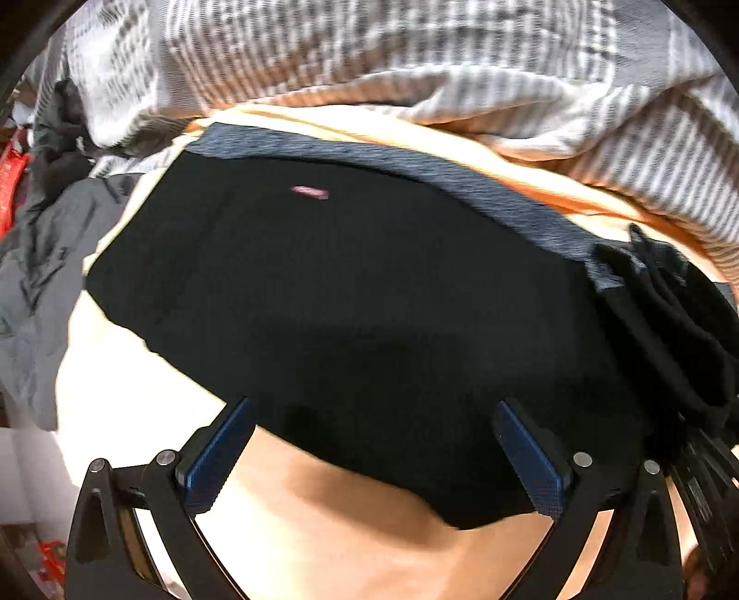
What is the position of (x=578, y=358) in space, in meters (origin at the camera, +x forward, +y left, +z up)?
(0.156, -0.143, -0.028)

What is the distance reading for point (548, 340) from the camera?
161 mm

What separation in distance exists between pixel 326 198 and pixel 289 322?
0.301 feet

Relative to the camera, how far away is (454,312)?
167 millimetres

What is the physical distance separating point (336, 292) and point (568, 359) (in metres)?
0.16

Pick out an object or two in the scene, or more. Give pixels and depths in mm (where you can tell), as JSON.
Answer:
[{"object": "bed", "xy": [324, 531]}, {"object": "black pants", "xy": [351, 295], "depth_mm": 171}]

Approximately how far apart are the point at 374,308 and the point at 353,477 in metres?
0.10

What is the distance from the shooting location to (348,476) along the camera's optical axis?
0.504ft

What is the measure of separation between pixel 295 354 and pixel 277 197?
0.12 metres

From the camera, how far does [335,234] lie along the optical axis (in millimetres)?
182

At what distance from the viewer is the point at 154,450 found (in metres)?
0.16

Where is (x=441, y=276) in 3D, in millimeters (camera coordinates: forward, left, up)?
(173, -45, 25)

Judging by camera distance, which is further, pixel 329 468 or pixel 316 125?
pixel 316 125

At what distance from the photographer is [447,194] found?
187mm

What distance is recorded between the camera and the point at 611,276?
0.17 metres

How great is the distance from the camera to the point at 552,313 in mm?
167
